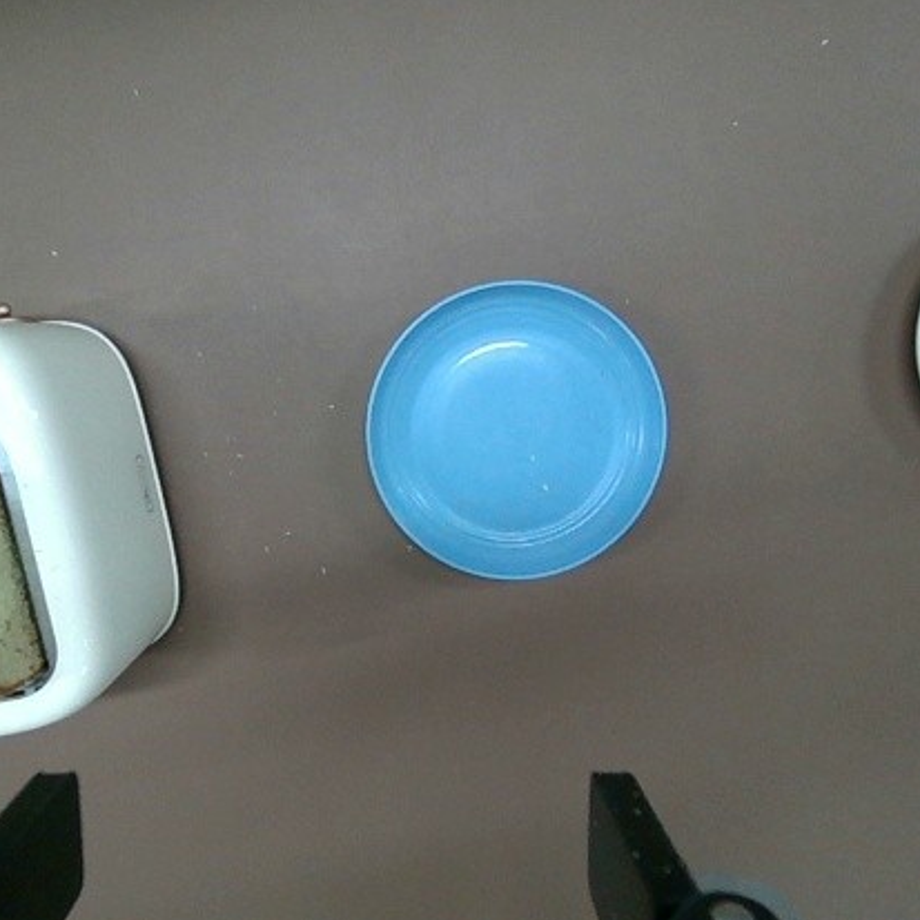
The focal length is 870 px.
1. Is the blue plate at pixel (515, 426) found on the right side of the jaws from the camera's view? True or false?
True.
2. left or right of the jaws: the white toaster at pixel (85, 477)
left
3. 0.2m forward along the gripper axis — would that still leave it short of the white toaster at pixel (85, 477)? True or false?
True.
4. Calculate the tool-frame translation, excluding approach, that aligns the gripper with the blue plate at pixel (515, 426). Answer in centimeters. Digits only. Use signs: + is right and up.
[9.3, 5.0]
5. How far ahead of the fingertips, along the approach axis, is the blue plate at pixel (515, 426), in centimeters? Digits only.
43.2
